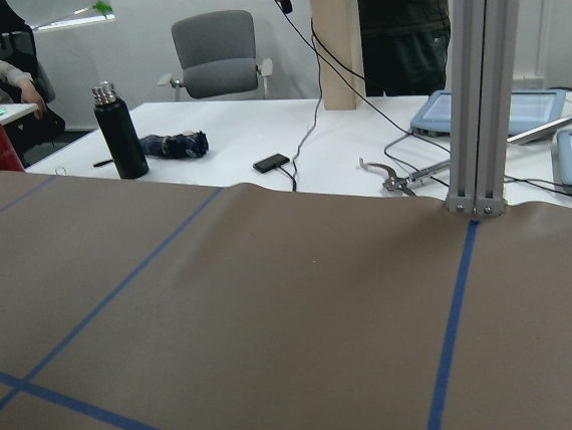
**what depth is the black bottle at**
about 104.7 centimeters

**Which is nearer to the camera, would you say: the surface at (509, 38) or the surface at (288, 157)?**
the surface at (509, 38)

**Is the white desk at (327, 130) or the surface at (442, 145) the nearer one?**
the surface at (442, 145)

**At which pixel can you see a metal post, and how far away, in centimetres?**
(477, 88), 49.0 centimeters

